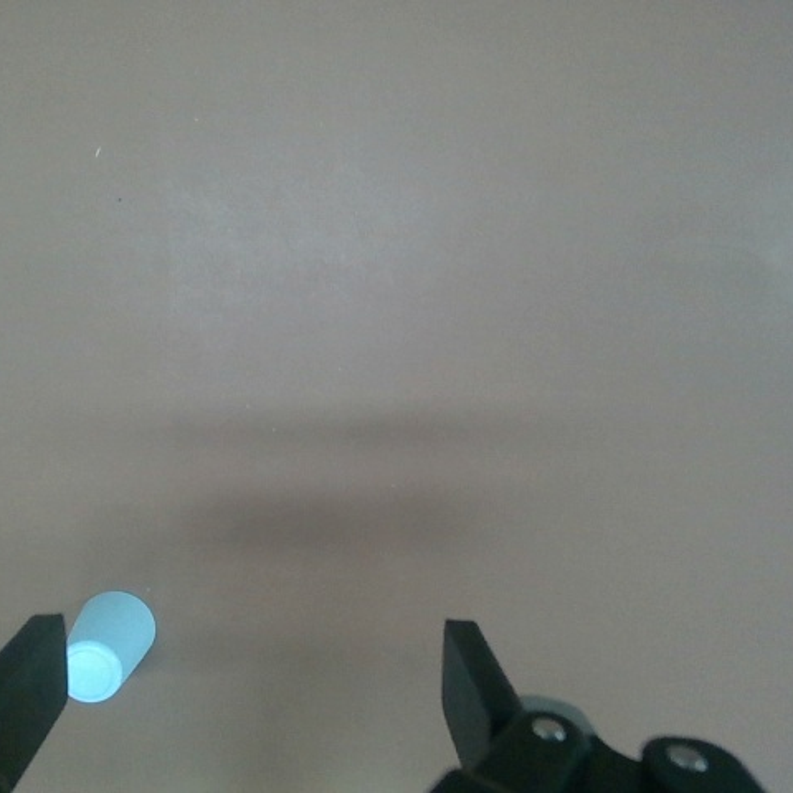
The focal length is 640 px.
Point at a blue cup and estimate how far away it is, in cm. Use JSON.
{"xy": [113, 631], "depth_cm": 54.7}
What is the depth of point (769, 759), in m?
0.639
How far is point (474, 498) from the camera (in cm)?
60.2
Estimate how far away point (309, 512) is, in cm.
60.4
